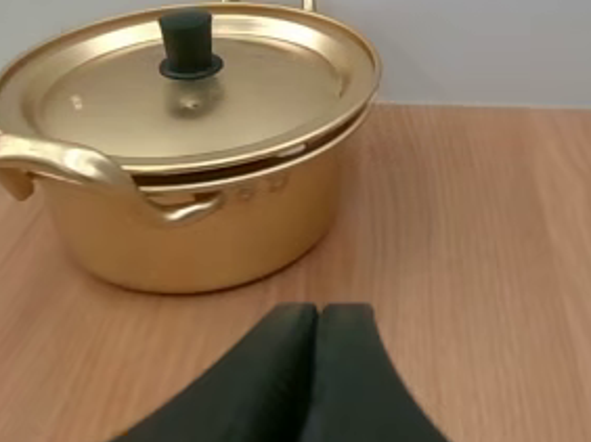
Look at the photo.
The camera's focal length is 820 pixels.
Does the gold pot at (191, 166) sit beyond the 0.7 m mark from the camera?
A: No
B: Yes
A: No

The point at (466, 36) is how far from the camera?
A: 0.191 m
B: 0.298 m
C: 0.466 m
C: 0.466 m

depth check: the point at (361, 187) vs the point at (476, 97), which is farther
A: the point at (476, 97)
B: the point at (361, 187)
A: the point at (476, 97)

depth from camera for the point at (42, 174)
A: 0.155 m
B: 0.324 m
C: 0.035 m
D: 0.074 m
B: 0.324 m

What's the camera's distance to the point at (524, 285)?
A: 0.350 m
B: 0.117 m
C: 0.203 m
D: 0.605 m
A: 0.350 m

